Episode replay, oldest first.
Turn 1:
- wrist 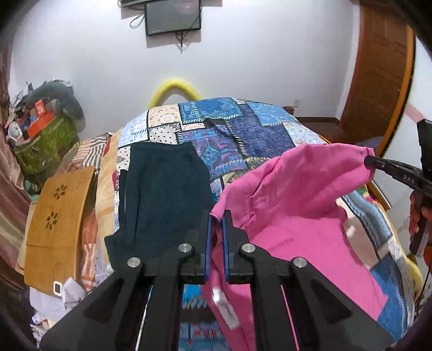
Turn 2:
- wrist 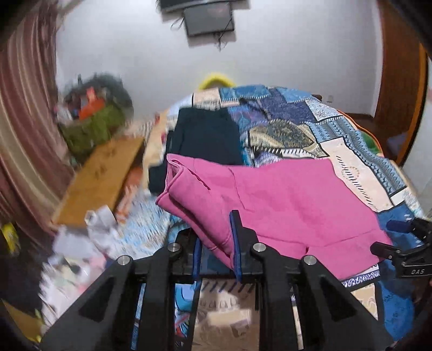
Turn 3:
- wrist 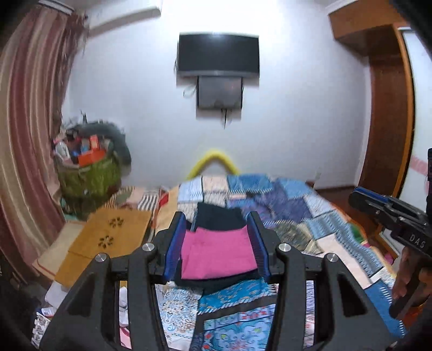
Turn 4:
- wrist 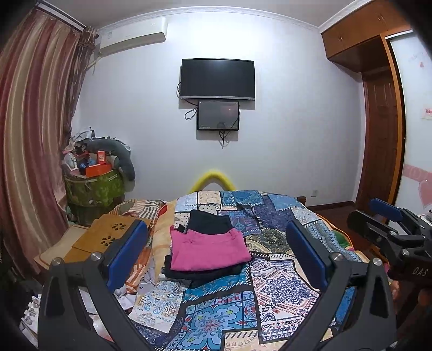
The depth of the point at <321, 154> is 172.9 centimeters.
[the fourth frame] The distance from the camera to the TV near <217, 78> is 141.8 centimeters.
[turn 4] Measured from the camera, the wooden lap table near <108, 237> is 63.2 centimeters away.
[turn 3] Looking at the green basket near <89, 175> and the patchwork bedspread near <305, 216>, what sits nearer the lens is the patchwork bedspread.
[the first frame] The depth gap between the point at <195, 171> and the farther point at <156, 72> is 67.7 centimeters.
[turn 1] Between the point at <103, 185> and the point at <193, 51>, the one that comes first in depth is the point at <103, 185>.
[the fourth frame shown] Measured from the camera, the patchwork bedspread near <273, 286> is 33.3 centimeters away.
